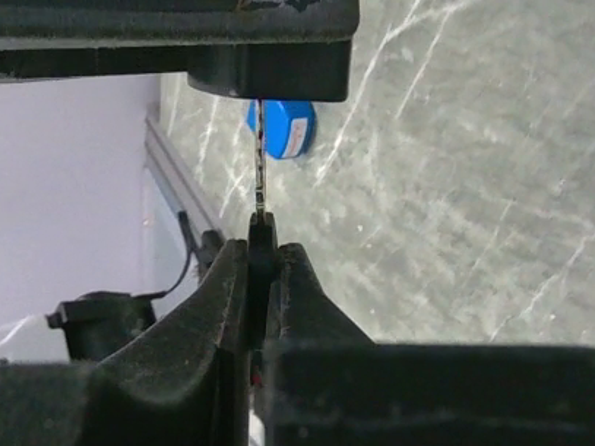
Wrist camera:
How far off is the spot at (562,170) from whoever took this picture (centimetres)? Roughly 21.7 centimetres from the viewpoint.
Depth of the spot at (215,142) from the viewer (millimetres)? Approximately 513 millimetres.
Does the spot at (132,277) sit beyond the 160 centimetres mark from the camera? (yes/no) no
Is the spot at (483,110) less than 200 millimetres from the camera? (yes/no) no
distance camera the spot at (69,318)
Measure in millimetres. Depth: 400 millimetres.
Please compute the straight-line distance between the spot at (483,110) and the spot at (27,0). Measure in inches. Around 7.7 inches, point to point.
